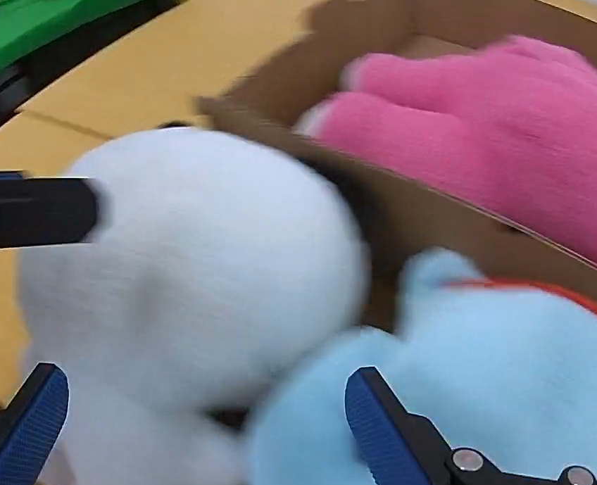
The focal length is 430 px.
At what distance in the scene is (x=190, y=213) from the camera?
14.3 cm

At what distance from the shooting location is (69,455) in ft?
0.489

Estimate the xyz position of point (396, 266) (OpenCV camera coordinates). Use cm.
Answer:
(5.3, 1.3, 23.0)

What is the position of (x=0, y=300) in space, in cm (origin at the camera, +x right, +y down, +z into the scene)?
(-22.2, 4.5, 26.8)

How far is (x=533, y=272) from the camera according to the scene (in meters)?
0.172

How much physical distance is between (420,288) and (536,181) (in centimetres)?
8.1

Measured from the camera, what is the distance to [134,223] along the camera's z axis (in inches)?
5.50

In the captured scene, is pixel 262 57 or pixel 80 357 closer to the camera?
pixel 80 357

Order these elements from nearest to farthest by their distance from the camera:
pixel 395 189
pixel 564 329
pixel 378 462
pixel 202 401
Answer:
pixel 378 462 < pixel 564 329 < pixel 202 401 < pixel 395 189

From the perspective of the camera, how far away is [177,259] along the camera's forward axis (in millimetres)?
138

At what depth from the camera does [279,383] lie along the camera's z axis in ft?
0.522

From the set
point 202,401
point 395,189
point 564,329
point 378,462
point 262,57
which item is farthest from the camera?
point 262,57

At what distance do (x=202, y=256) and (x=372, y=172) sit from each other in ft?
0.304

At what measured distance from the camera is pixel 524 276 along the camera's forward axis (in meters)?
0.178

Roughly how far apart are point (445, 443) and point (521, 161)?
0.525 ft

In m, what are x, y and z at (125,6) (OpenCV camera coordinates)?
(-0.443, -0.660, 0.999)

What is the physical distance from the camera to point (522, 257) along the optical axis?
0.564 feet

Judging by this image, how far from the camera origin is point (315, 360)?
16.3cm

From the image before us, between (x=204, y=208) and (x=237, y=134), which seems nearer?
(x=204, y=208)

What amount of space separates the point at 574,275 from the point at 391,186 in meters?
0.093

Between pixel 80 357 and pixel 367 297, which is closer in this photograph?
pixel 80 357

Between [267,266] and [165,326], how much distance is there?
0.040m
